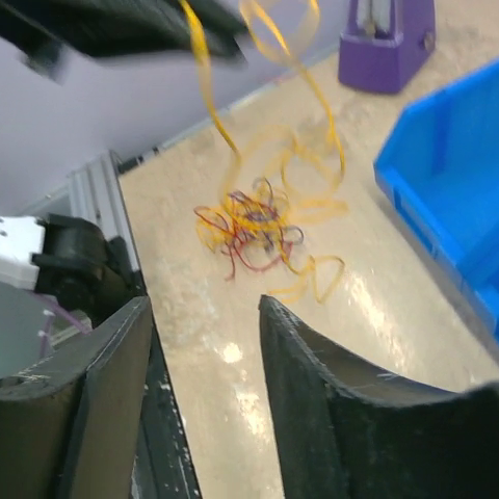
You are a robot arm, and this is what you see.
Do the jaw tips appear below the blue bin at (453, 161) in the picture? Yep
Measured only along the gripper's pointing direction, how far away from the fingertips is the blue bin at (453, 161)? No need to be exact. 11 inches
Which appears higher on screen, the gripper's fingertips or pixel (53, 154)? Pixel (53, 154)
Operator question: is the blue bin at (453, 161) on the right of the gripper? Yep
